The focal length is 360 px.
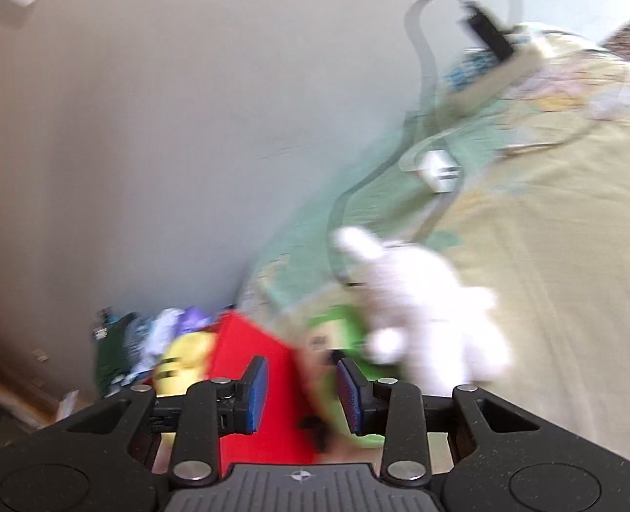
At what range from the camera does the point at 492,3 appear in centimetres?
41.7

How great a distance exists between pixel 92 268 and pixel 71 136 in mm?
397

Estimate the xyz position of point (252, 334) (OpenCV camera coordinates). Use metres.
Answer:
(-0.055, 0.068, 0.311)

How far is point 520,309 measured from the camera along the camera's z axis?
0.772 ft

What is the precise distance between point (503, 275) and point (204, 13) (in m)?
0.573

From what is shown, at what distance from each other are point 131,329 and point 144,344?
0.127 metres

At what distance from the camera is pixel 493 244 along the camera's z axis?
0.966ft

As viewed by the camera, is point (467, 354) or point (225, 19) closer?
point (467, 354)

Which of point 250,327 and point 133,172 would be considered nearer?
point 250,327

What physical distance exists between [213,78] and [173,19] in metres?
0.138

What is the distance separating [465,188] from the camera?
370mm

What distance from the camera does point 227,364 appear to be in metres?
0.277

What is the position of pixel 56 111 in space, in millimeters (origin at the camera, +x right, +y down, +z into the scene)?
(-567, -331, 614)

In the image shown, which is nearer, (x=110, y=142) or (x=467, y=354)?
(x=467, y=354)

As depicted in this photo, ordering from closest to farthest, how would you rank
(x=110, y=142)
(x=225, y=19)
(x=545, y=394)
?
1. (x=545, y=394)
2. (x=225, y=19)
3. (x=110, y=142)

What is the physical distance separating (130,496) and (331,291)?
1.420 feet

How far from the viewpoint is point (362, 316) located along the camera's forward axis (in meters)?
0.268

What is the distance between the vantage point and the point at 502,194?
0.316 metres

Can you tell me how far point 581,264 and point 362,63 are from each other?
0.443 meters

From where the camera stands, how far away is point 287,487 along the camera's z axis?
0.051 m

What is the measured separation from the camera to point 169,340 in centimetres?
81.3

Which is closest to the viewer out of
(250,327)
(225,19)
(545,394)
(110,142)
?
(545,394)

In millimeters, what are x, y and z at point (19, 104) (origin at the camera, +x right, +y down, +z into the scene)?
(-687, -373, 592)
